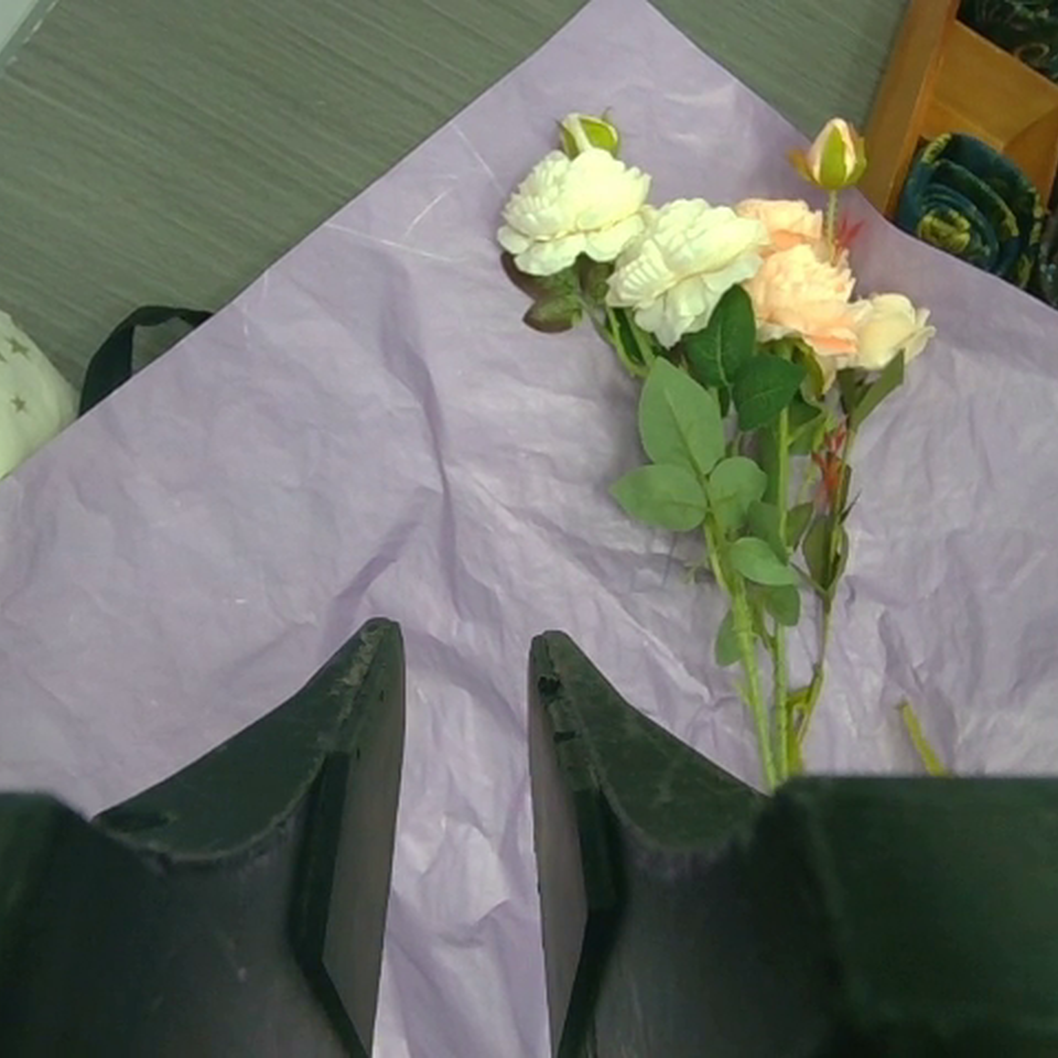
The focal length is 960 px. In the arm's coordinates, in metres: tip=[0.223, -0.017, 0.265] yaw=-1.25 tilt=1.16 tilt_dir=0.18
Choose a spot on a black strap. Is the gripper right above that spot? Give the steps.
Black strap: pixel (109, 369)
Going straight down, the gripper lands at: (283, 736)
Gap right in the image ≈ -0.077 m
Gap up in the image ≈ 0.134 m
Image right, in the arm's axes = (cos(yaw), sin(yaw)) = (cos(-1.25), sin(-1.25)) = (0.315, -0.949)
Image up, in the arm's axes = (-sin(yaw), cos(yaw)) = (0.949, 0.315)
Move = gap right * image right + gap up * image up = -0.077 * (0.315, -0.949) + 0.134 * (0.949, 0.315) = (0.103, 0.115) m
Goal = tip + move = (0.223, -0.017) + (0.103, 0.115) = (0.326, 0.098) m
Length of the move = sqrt(0.103^2 + 0.115^2) = 0.154 m
Lined up (within 0.02 m)? 0.154 >= 0.02, so no
